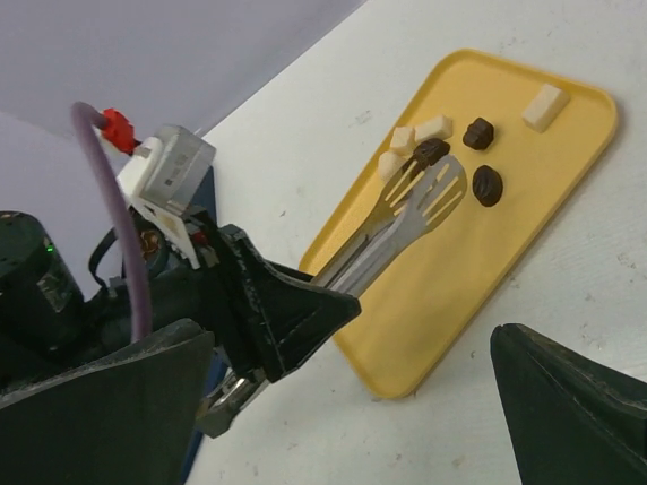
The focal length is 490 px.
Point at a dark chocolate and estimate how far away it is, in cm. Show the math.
Pixel: (486, 180)
Endpoints: (487, 165), (487, 206)
Size in the image = 206 - 165 = 41 px
Physical size ~ 3.5 cm
Depth = focal length * physical size / size in the image = 490 * 3.5 / 41 = 41.8 cm
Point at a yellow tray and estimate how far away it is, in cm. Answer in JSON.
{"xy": [423, 300], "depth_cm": 43.5}
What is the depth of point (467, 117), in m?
0.470
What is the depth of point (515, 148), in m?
0.419
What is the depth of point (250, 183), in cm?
72.7
